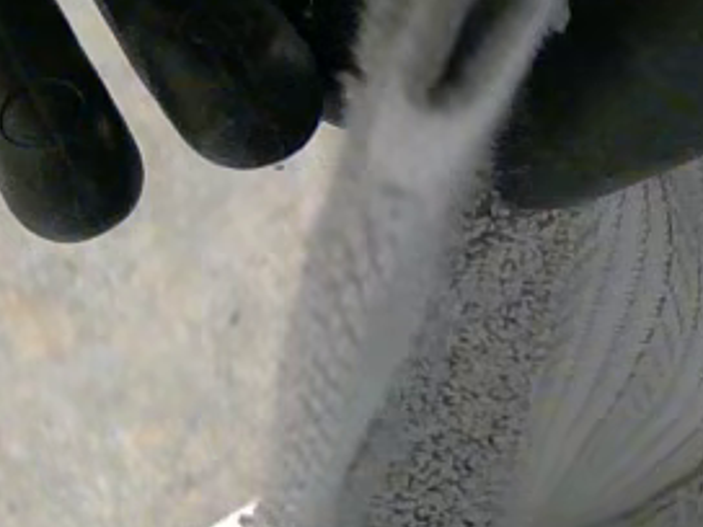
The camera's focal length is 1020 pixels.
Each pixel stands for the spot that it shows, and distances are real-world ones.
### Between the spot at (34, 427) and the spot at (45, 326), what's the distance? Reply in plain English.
56mm or so.

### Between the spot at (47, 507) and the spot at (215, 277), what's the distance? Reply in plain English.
That's roughly 157mm.

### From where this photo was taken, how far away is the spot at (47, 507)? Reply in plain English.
569mm from the camera.

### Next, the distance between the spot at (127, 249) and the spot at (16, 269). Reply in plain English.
About 61mm, straight-line.

